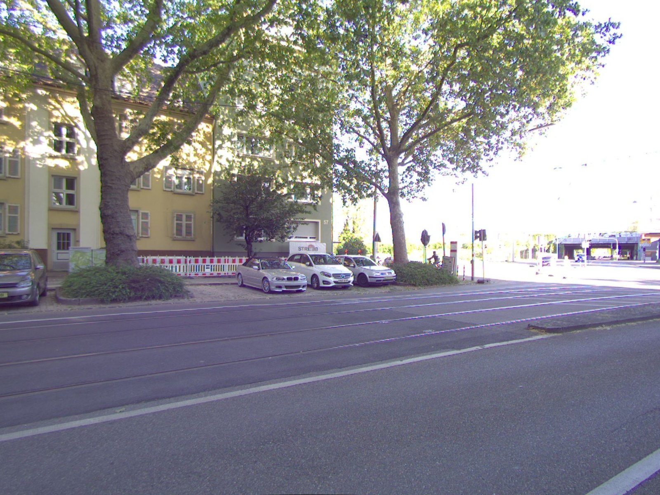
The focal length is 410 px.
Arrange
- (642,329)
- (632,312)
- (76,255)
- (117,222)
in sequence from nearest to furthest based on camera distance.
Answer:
(642,329)
(632,312)
(117,222)
(76,255)

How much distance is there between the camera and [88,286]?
39.9ft

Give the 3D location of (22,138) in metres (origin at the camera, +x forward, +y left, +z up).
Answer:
(21.58, 16.85, 5.74)

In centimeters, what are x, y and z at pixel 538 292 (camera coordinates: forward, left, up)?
(1491, -748, -155)

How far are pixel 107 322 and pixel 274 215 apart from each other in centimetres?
1819

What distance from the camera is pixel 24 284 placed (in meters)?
10.8

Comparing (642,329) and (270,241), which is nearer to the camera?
(642,329)

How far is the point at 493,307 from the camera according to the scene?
1072 cm

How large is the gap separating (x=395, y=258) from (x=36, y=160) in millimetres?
20475

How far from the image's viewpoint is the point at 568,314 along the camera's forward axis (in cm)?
885

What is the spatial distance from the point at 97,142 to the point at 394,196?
14.8 meters

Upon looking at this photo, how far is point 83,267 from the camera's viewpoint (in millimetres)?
13483

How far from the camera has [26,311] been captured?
9561 millimetres

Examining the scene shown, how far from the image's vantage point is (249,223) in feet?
80.3

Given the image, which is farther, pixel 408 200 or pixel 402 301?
pixel 408 200

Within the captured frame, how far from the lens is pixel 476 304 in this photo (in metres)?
11.2

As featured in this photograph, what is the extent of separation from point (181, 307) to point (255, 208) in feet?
47.2

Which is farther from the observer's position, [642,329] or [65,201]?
[65,201]

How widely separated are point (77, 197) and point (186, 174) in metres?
6.73

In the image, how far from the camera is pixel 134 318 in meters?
8.20

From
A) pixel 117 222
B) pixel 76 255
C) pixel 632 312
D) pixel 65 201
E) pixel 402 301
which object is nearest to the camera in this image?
pixel 632 312

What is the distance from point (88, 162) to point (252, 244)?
37.1 feet

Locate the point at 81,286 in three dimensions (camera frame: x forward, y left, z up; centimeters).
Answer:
(1212, 761, -115)
